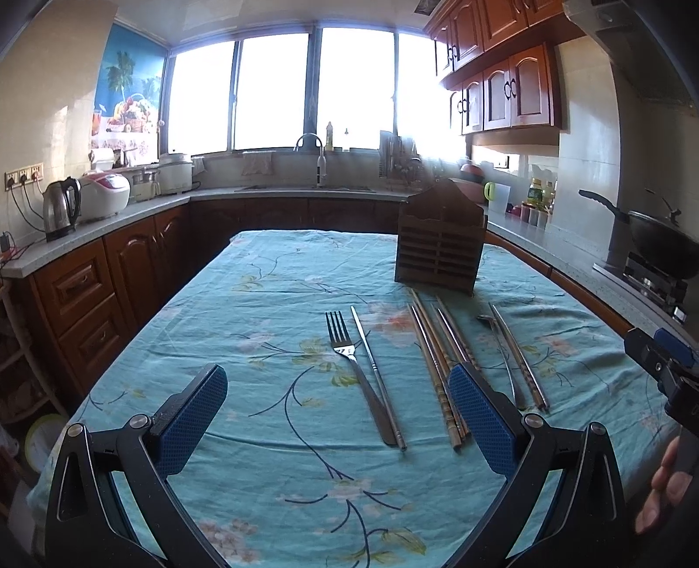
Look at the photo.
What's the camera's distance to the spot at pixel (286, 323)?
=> Its depth is about 32.5 cm.
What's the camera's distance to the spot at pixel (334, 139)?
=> Its depth is about 174.7 cm.
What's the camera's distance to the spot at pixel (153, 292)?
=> Its depth is about 106.4 cm.
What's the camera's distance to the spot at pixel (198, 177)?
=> Its depth is about 177.3 cm.
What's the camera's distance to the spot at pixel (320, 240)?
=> Its depth is about 66.1 cm.
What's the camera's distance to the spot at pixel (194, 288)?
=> Its depth is about 39.4 cm.
